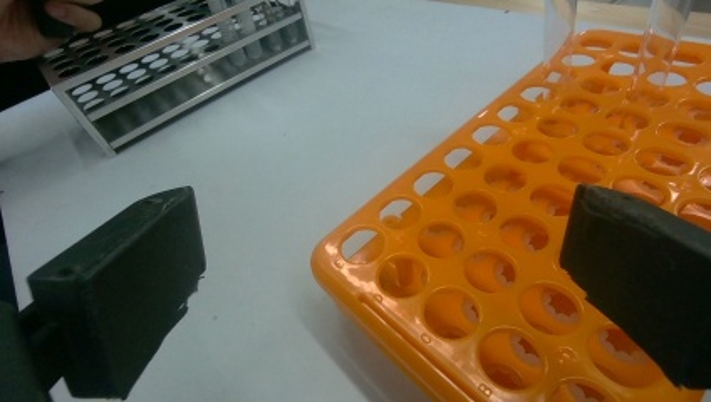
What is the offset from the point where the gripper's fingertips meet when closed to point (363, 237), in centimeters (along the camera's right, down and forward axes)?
(-0.5, 0.9, 4.8)

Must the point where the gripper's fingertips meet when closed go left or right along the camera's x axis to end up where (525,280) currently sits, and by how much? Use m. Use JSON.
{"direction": "right", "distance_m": 0.051}

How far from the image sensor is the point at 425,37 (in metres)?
0.388

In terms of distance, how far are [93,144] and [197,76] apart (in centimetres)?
12.2

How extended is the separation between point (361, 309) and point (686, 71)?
8.37 inches

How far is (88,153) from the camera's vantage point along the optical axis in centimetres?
34.6

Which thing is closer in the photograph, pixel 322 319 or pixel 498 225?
pixel 498 225

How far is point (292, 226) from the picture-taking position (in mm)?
233

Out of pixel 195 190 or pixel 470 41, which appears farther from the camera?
pixel 470 41

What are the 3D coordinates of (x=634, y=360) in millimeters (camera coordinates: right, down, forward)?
(82, 47, 106)

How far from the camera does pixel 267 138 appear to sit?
1.014 feet

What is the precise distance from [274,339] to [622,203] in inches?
6.29

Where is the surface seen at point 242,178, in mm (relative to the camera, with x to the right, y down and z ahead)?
(-85, -17, 277)

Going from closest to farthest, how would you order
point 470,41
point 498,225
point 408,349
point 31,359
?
point 31,359
point 408,349
point 498,225
point 470,41

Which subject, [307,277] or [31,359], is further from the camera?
[307,277]

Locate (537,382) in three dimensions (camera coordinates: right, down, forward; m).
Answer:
(0.053, 0.053, 0.105)

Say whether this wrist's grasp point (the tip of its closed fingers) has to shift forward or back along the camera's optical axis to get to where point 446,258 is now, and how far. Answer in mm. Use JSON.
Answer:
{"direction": "forward", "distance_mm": 27}

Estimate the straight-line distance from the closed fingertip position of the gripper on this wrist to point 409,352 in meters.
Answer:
0.045

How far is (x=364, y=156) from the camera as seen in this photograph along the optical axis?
0.881 ft

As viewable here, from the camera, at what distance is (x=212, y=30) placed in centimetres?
37.5

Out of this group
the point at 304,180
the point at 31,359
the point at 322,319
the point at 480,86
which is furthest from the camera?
the point at 480,86

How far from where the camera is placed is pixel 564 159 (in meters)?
0.164

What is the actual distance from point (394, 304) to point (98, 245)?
0.094m

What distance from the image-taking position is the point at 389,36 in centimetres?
40.6

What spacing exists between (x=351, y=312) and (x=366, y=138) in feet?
0.563

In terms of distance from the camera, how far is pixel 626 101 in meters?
0.183
